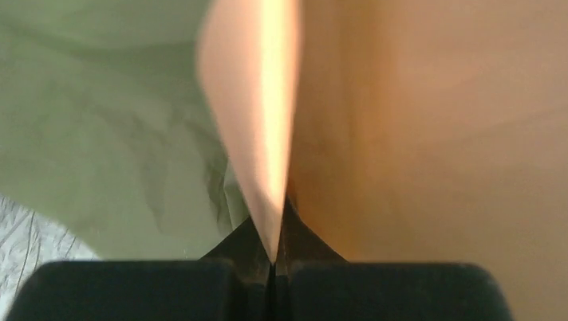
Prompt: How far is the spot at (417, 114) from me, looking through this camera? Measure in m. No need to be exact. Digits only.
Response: 0.21

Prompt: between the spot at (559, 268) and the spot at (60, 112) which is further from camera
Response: spot at (559, 268)

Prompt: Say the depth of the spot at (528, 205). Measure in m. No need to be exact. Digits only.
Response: 0.21

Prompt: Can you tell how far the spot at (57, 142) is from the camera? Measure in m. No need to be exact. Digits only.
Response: 0.18

